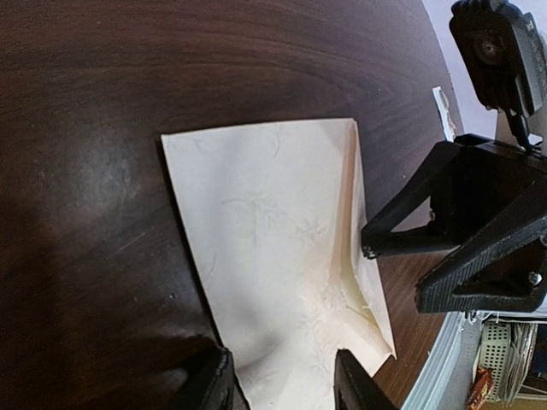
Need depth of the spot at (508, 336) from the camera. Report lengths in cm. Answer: approximately 54.4 cm
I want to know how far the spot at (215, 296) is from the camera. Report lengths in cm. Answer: approximately 9.4 cm
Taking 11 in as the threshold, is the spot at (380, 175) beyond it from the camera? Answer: no
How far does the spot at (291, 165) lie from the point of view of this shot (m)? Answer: approximately 0.124 m
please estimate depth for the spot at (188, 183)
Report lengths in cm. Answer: approximately 9.0 cm
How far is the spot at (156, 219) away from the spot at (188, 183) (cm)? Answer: approximately 1.6 cm
